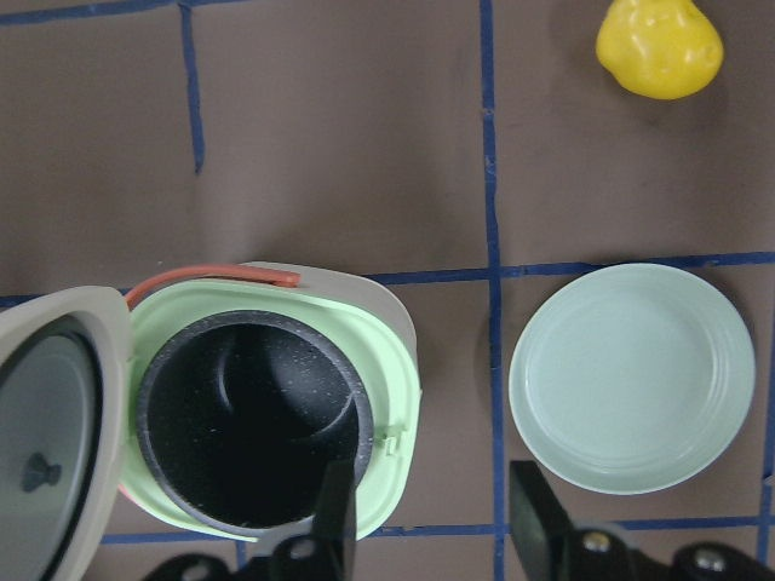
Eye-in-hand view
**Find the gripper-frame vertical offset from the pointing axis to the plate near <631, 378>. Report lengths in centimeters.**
Move the gripper 4.6 centimeters down.

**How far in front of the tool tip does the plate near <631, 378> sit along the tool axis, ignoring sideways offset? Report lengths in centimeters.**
It's 31.3 centimeters.

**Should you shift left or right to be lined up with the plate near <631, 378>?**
Should be right.

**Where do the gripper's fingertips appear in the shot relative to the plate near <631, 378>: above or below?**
In the shot, the gripper's fingertips are below the plate near <631, 378>.

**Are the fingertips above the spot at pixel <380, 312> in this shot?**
No.

